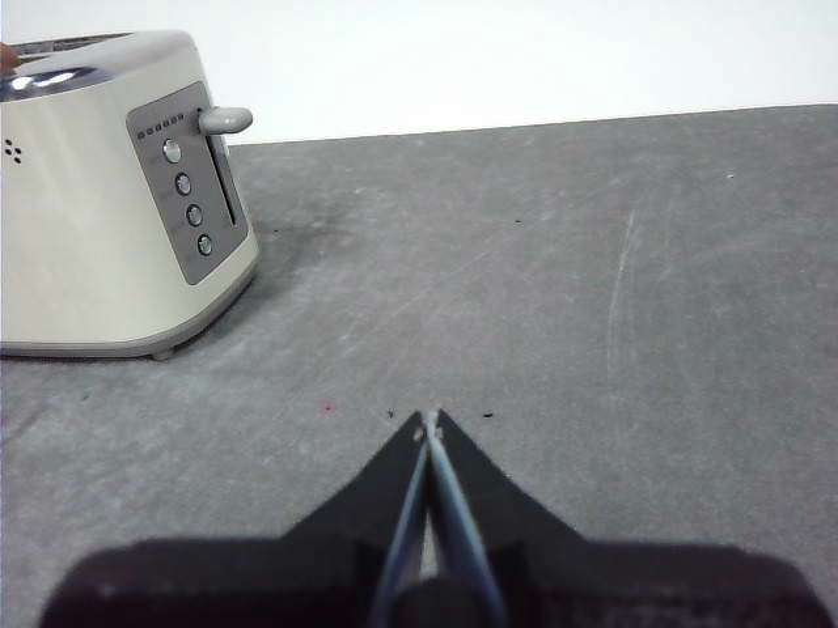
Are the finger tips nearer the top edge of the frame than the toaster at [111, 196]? No.
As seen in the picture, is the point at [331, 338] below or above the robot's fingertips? The point at [331, 338] appears above the robot's fingertips in the picture.
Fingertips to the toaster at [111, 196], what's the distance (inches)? The toaster at [111, 196] is 11 in away.
